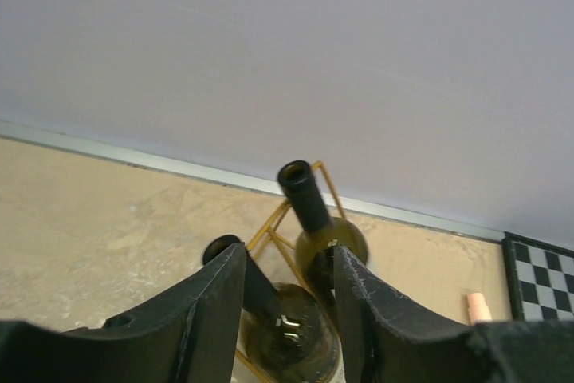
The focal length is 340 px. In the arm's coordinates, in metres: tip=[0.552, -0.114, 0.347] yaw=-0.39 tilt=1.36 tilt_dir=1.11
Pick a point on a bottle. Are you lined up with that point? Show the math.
Bottle: pixel (328, 231)
Where the gripper would land if lowered straight down: (219, 337)
Gap right in the image ≈ 0.068 m
Gap up in the image ≈ 0.067 m
Image right, in the arm's axes = (cos(yaw), sin(yaw)) = (cos(-0.39), sin(-0.39)) = (0.925, -0.380)
Image up, in the arm's axes = (-sin(yaw), cos(yaw)) = (0.380, 0.925)
Move = gap right × image right + gap up × image up = 0.068 × (0.925, -0.380) + 0.067 × (0.380, 0.925) = (0.088, 0.036) m
Target = tip + move = (0.552, -0.114) + (0.088, 0.036) = (0.640, -0.078) m
Length of the move = √(0.088² + 0.036²) = 0.095 m
Lined up (within 0.02 m)? 0.095 ≥ 0.02, so no
